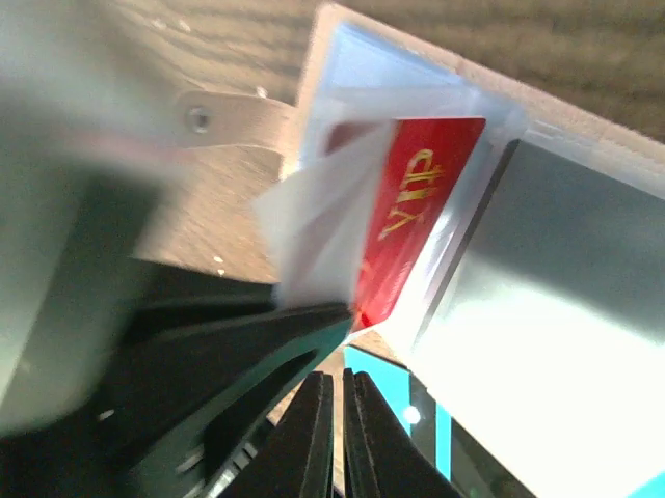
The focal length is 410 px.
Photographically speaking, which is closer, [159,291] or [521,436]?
[159,291]

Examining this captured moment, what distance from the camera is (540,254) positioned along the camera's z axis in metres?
0.117

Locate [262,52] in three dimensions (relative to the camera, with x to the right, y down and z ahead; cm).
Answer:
(-2.9, -8.5, 17.4)

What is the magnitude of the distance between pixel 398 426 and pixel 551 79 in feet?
0.308

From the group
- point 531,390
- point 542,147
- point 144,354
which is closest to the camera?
point 144,354

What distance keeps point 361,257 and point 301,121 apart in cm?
8.1

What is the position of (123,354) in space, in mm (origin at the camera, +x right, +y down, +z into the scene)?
(-39, 20, 76)

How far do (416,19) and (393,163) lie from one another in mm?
60

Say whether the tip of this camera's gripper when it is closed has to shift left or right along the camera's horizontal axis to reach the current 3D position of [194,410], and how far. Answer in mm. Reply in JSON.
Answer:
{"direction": "left", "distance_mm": 28}

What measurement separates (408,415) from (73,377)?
0.141 m

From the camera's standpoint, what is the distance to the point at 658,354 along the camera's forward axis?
0.338ft

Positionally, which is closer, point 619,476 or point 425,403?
point 619,476

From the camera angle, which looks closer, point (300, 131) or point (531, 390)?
point (531, 390)

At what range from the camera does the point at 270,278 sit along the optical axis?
215 millimetres

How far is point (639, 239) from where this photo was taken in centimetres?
9.9

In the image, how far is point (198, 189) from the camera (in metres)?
0.244

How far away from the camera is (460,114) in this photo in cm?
11.8

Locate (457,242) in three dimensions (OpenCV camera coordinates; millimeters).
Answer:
(42, -2, 134)

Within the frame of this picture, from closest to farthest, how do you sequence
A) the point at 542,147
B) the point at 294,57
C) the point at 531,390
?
the point at 542,147
the point at 531,390
the point at 294,57

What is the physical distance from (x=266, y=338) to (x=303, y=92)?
0.353ft

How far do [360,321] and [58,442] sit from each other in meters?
0.096

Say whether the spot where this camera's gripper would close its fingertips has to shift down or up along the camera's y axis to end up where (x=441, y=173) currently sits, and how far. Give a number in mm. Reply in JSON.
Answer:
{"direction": "up", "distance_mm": 55}

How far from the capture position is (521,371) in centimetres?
13.1

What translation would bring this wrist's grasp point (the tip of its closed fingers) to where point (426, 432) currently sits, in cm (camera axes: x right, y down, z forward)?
(3.8, 4.1, 7.2)

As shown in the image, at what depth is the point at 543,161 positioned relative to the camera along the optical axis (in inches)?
4.32

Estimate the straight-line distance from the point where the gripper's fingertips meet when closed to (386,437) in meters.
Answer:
0.033

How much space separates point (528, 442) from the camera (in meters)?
0.136
